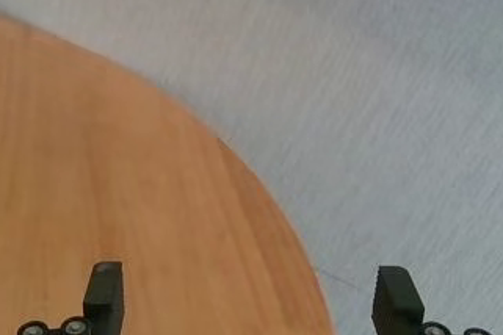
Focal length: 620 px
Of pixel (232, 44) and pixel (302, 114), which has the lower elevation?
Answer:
Pixel (302, 114) is lower.
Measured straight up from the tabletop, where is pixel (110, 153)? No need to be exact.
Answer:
It's 0 mm up.
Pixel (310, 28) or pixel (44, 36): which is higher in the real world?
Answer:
It's pixel (310, 28).
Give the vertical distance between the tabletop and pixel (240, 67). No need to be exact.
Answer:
It's 45 mm up.
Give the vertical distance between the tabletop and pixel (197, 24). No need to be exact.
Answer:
It's 66 mm up.
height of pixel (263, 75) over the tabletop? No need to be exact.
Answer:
It's 48 mm up.
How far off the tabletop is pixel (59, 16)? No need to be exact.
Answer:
It's 19 mm up.
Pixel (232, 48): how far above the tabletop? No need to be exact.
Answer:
Its height is 60 mm.
